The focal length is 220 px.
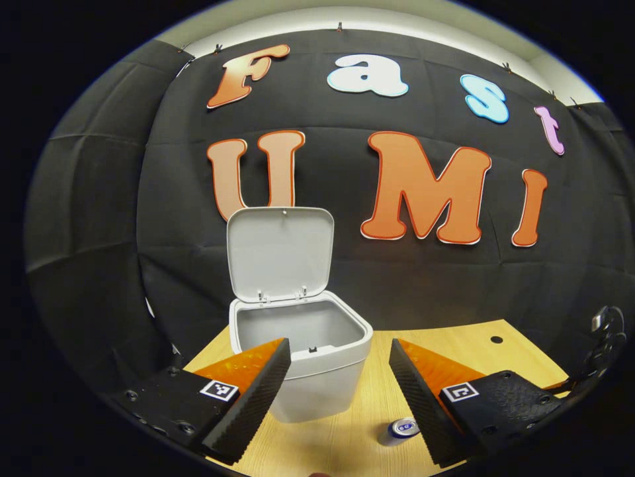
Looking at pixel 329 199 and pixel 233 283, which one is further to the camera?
pixel 329 199

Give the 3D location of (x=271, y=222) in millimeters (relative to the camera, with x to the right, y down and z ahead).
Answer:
(-89, -36, 402)

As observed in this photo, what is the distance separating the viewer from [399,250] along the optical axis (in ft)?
1.910

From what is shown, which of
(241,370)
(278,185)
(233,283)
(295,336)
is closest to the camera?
(241,370)

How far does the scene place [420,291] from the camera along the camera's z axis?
24.49 inches

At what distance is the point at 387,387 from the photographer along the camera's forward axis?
0.431 meters

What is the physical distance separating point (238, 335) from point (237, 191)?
468 millimetres

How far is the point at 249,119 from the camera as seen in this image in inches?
21.38

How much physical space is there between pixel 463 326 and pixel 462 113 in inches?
35.73

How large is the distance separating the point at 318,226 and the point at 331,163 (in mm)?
223

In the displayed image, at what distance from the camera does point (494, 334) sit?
1.802 feet

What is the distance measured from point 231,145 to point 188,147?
19.0cm

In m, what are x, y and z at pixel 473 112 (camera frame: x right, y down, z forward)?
(0.470, -0.462, 0.414)

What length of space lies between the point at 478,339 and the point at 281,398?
0.759 metres

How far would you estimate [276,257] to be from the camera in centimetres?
43.0

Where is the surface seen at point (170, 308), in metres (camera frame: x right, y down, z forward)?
(-0.631, 0.319, 0.696)

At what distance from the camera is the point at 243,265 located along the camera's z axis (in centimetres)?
40.3

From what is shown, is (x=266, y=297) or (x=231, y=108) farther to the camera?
(x=231, y=108)

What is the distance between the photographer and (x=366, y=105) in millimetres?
480

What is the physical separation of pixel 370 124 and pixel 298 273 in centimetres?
48.2

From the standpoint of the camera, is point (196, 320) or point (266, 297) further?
point (196, 320)

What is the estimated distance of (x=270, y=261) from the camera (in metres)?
0.426

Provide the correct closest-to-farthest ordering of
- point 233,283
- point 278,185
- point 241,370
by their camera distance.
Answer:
point 241,370 → point 233,283 → point 278,185
